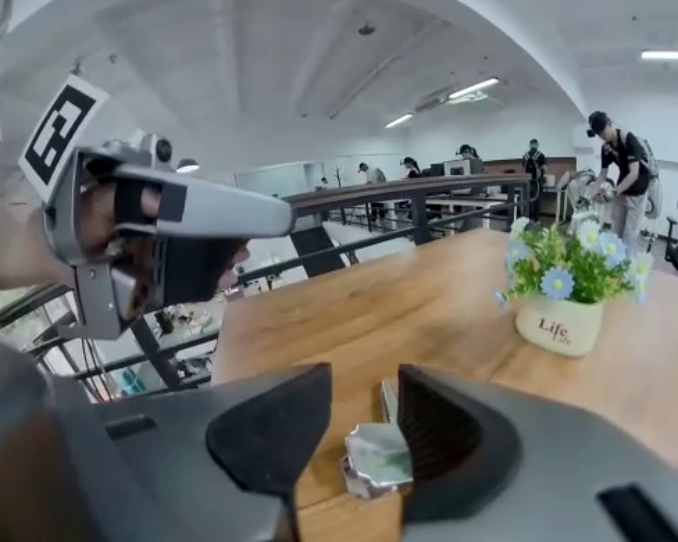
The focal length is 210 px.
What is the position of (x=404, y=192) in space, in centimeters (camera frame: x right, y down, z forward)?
(28.1, -34.2, 83.8)

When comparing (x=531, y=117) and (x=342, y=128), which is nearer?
(x=531, y=117)

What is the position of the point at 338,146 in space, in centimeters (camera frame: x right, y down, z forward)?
(-7.8, -332.9, 510.0)

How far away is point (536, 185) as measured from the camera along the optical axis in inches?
102.45

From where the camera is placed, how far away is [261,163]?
16.087ft

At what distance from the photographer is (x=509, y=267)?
220mm

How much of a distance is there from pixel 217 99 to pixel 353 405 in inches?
207.12

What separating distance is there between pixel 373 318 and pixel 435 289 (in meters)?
0.16

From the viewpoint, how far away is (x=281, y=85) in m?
3.24

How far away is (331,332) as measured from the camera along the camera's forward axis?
359 millimetres

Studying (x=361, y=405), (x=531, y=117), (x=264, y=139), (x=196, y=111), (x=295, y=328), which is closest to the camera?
(x=361, y=405)

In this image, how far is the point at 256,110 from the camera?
13.314 feet

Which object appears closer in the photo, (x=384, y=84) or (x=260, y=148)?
(x=384, y=84)

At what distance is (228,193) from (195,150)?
19.033 ft

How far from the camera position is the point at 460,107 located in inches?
147.83

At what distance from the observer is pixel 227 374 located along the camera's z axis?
0.974 ft

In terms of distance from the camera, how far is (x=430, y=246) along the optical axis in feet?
2.18

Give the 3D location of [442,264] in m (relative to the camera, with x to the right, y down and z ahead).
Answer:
(0.279, -0.016, 0.521)

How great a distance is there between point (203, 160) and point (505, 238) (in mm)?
5874

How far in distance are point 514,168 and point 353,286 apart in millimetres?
5182

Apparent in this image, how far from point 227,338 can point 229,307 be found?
13.6cm

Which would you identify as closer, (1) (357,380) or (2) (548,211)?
(1) (357,380)

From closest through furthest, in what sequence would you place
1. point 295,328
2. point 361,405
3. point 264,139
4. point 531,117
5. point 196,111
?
1. point 361,405
2. point 295,328
3. point 531,117
4. point 196,111
5. point 264,139
